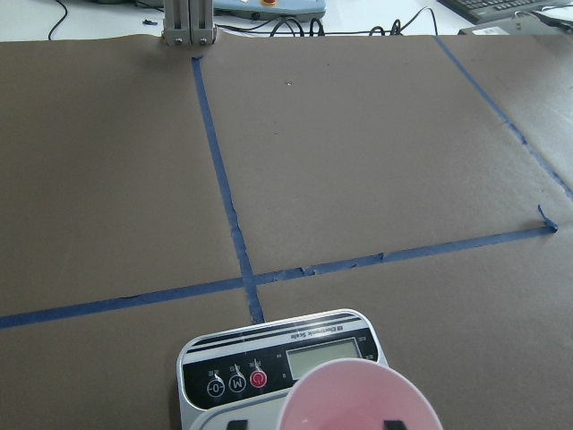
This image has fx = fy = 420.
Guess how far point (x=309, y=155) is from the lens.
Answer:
Roughly 507 mm from the viewpoint.
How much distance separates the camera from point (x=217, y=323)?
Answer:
That's 352 mm.
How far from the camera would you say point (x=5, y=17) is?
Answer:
Roughly 755 mm from the viewpoint.
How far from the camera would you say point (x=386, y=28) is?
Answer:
Its depth is about 987 mm.
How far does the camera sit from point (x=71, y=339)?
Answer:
It's about 323 mm away.
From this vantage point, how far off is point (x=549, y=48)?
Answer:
831 mm, roughly.
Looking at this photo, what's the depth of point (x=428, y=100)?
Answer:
Looks like 631 mm.
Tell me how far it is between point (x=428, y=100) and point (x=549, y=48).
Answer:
approx 404 mm
